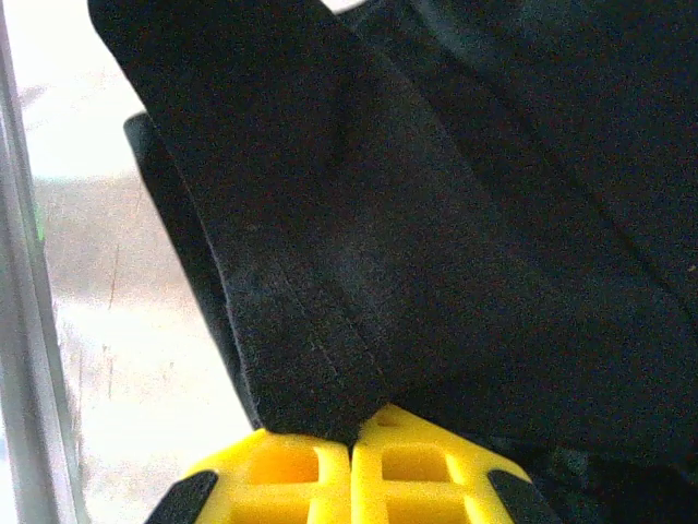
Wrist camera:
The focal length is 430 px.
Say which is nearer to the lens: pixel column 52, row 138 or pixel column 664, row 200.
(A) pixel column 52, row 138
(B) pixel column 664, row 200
(B) pixel column 664, row 200
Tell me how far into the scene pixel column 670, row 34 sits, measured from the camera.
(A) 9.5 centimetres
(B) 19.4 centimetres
(B) 19.4 centimetres
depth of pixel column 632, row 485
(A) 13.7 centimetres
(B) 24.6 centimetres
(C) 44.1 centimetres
(A) 13.7 centimetres
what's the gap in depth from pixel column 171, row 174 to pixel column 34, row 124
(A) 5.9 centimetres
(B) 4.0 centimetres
(B) 4.0 centimetres
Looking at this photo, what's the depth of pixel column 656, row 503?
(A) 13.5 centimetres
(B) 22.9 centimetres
(A) 13.5 centimetres
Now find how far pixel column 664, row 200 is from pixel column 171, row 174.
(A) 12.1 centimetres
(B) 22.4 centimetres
(B) 22.4 centimetres
